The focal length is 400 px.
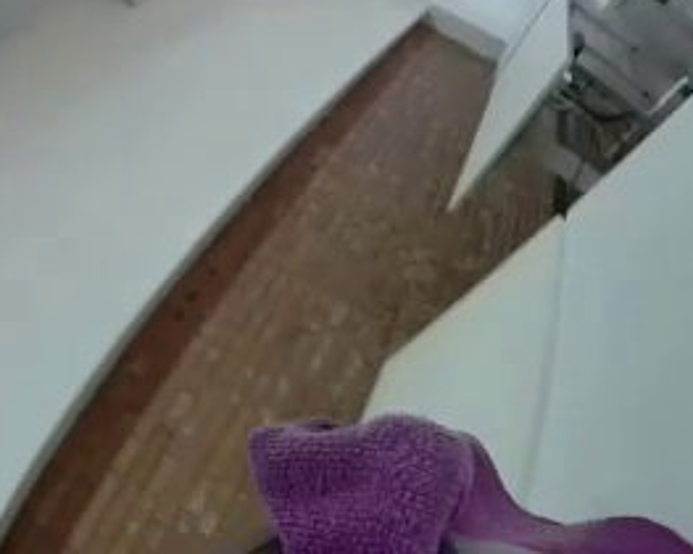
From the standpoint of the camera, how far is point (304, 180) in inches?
65.62

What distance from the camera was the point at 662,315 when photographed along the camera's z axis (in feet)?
0.827

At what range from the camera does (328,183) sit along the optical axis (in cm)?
169.5

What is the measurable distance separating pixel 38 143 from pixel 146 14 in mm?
1095

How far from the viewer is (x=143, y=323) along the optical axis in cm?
110.7

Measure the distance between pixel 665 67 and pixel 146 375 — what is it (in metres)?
2.819

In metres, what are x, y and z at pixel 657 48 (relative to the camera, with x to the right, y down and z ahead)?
(1.828, -1.415, 1.906)

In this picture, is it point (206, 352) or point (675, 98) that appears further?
point (675, 98)

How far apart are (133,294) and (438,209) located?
1319 millimetres

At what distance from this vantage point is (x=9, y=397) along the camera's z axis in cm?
84.3

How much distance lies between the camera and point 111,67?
157.6 cm

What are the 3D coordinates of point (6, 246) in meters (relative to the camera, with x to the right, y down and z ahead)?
(-1.064, -0.126, 1.038)

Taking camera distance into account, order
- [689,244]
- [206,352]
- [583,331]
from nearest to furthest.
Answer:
[689,244]
[583,331]
[206,352]

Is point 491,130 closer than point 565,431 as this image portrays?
No

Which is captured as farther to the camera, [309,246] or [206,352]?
[309,246]

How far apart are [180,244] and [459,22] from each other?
2961 mm

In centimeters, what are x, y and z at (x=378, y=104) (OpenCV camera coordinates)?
(17.2, -94.8, 213.3)

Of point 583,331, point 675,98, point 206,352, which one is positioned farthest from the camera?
point 675,98

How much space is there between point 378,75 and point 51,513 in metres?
2.570

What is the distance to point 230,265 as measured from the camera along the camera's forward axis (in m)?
1.359

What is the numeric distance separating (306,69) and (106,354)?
1612mm

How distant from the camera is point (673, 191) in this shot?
30.1 cm

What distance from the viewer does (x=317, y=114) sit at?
5.745 ft
